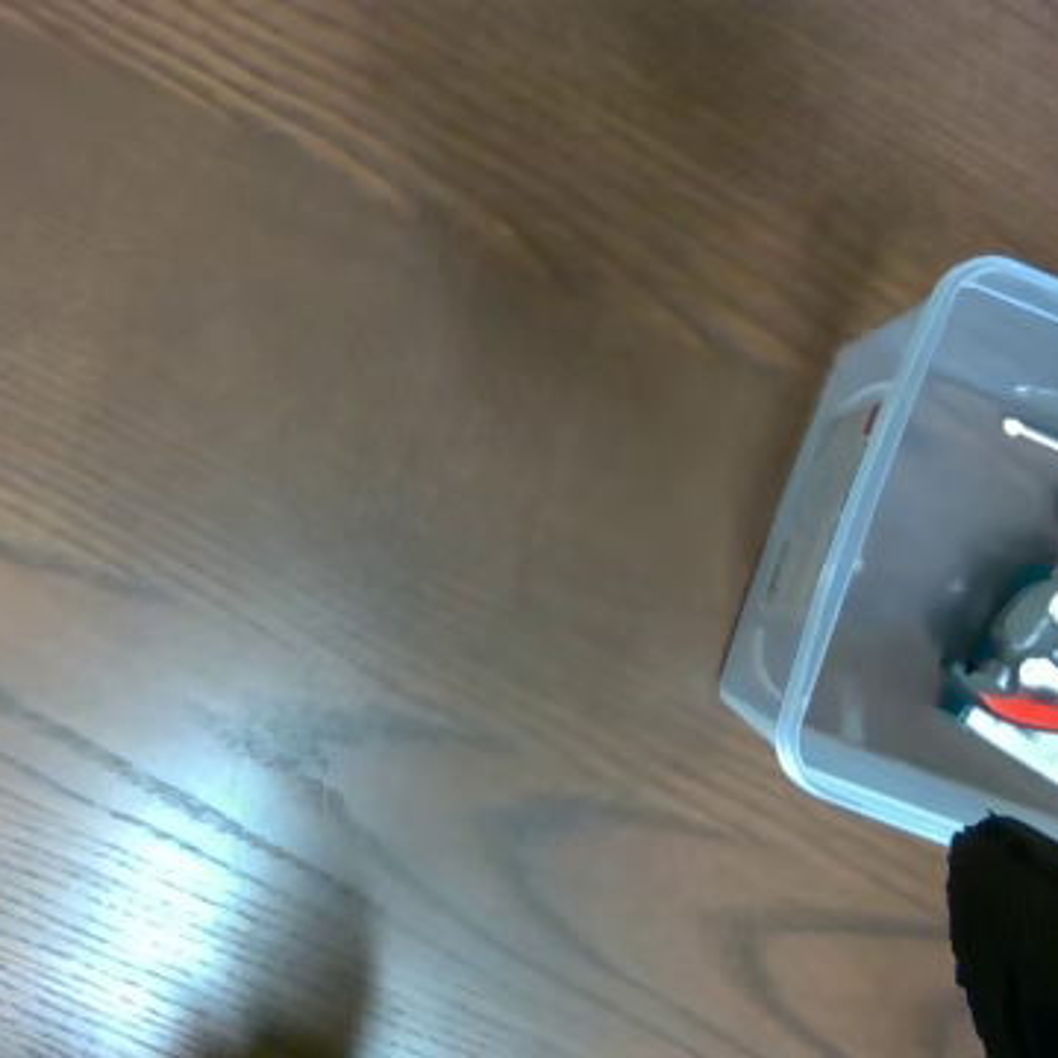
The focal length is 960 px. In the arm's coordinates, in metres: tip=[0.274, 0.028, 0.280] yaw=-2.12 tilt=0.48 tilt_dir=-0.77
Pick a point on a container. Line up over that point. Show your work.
Container: at (918, 501)
Where the gripper would land: (402, 627)
Offset right in the image ≈ 0.218 m
Offset up in the image ≈ 0.055 m
Image right, in the arm's axes = (cos(yaw), sin(yaw)) = (cos(-2.12), sin(-2.12)) = (-0.522, -0.853)
Image up, in the arm's axes = (-sin(yaw), cos(yaw)) = (0.853, -0.522)
Move = offset right × image right + offset up × image up = 0.218 × (-0.522, -0.853) + 0.055 × (0.853, -0.522) = (-0.067, -0.215) m
Goal = tip + move = (0.274, 0.028) + (-0.067, -0.215) = (0.207, -0.187) m
Distance to move = √((-0.067)² + (-0.215)²) = 0.225 m
Lined up before moving (within 0.02 m)? 0.225 ≥ 0.02, so no
